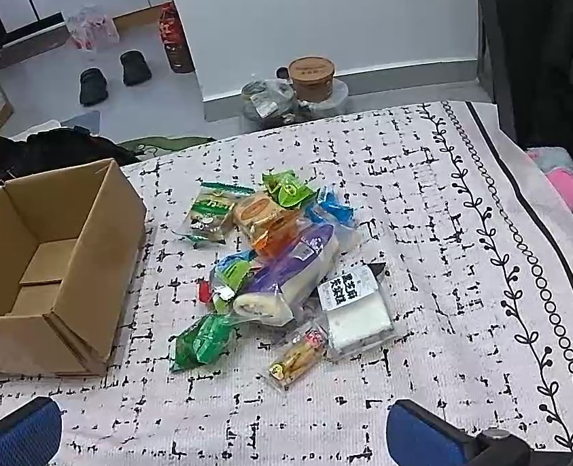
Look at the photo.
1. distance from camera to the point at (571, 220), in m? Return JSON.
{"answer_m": 0.414}
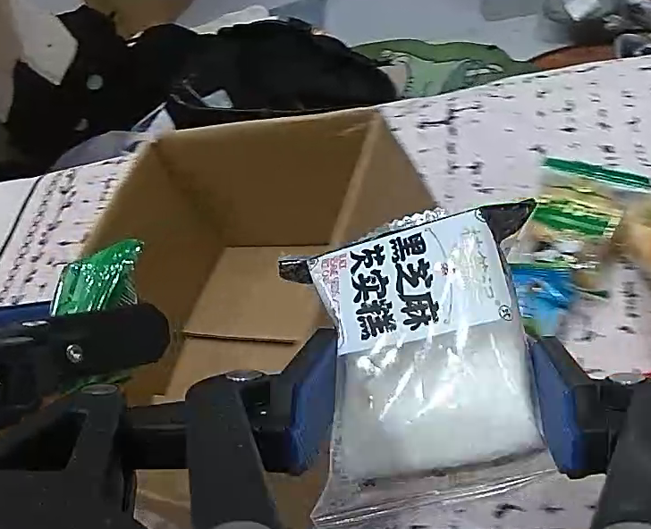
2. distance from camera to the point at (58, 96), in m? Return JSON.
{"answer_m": 1.405}
